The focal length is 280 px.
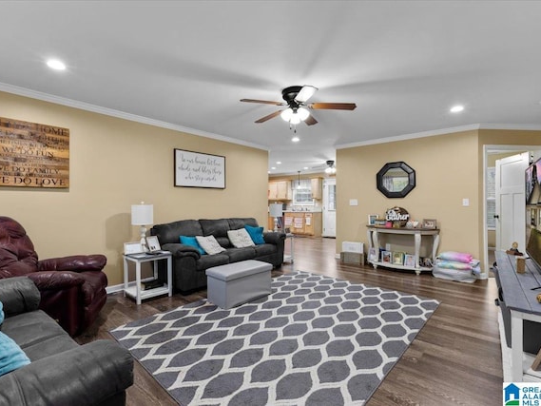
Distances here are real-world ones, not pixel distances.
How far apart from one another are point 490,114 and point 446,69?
197 centimetres

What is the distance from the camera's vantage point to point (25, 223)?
303cm

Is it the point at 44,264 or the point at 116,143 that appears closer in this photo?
the point at 44,264

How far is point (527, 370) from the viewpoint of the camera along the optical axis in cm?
178

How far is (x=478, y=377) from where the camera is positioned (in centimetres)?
200

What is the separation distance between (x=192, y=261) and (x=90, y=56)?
8.07ft

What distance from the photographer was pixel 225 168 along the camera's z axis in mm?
5345

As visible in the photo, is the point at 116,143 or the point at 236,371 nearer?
the point at 236,371

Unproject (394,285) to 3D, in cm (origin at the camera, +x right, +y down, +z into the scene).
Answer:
(176, 119, 413)

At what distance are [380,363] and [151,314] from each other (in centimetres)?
229

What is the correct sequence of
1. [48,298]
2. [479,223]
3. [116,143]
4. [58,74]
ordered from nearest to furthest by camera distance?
[48,298] → [58,74] → [116,143] → [479,223]

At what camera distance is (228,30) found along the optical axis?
2.06m

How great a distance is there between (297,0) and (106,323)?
10.5 ft

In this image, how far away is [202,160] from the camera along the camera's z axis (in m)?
4.90

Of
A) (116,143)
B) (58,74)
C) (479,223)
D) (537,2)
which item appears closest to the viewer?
(537,2)

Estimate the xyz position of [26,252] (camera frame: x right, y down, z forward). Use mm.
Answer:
(-2370, 479, 2649)

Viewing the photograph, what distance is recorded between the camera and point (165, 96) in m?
3.27

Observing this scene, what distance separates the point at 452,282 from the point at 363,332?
2527 millimetres

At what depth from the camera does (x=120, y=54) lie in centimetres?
235

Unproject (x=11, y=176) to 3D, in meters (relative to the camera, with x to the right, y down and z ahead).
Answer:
(-2.76, -0.28, 2.91)

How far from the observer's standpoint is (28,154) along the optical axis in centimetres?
302

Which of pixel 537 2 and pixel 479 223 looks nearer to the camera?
pixel 537 2

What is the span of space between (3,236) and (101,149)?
1508 millimetres
